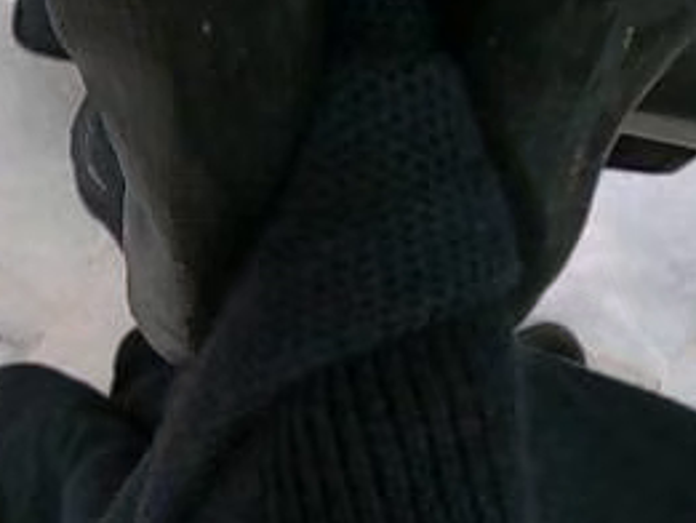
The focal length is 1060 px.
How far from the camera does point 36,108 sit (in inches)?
30.31

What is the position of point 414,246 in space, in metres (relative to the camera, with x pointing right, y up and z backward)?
(0.003, 0.001, -0.059)

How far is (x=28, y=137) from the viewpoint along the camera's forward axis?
77.2cm

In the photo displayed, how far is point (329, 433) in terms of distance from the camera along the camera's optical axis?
59mm

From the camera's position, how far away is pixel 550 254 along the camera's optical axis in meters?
0.068

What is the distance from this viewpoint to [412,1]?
61mm

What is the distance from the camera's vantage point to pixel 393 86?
61mm

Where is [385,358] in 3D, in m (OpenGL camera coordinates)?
(0.002, -0.005, -0.058)

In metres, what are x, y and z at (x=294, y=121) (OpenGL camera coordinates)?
(-0.003, 0.008, -0.061)

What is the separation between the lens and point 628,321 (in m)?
0.870

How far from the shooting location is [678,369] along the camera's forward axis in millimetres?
888

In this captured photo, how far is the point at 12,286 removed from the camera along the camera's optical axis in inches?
30.97
